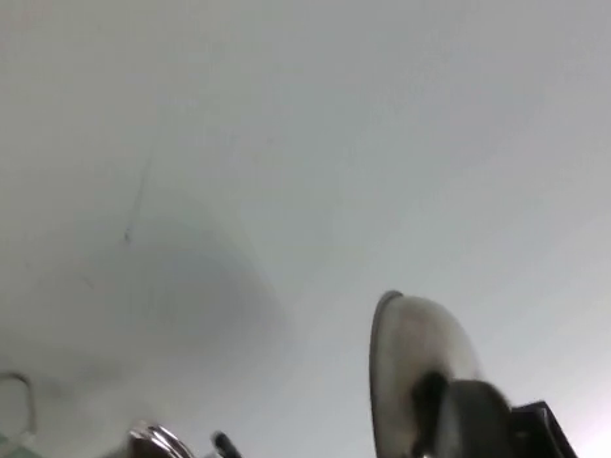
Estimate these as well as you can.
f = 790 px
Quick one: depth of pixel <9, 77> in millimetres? 413
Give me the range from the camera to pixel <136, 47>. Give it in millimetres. 413
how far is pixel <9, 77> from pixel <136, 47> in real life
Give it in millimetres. 68
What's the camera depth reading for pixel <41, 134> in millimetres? 431
